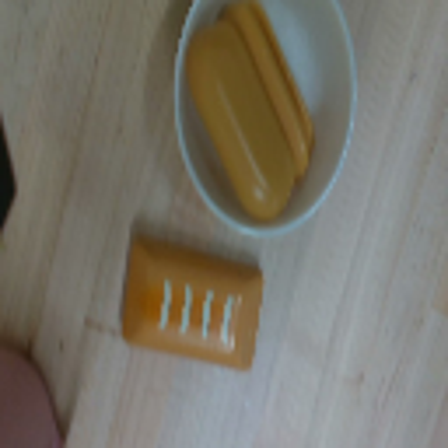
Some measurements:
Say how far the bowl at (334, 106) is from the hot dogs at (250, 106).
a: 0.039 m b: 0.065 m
b: 0.065 m

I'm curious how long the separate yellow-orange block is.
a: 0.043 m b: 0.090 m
b: 0.090 m

